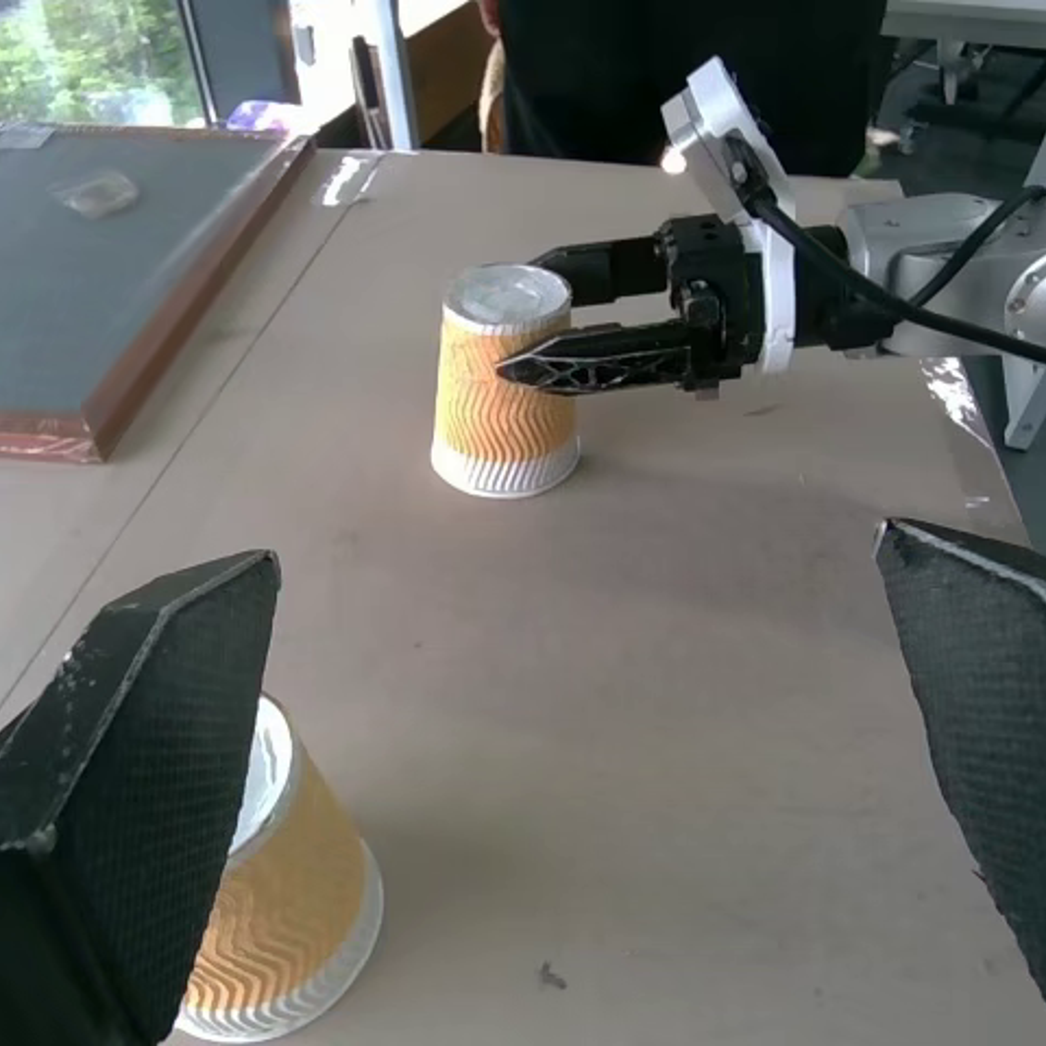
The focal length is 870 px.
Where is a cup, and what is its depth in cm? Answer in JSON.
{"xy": [506, 436], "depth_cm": 38.1}
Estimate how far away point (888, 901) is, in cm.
26.4
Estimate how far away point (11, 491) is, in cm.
40.6
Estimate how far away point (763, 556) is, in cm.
37.2
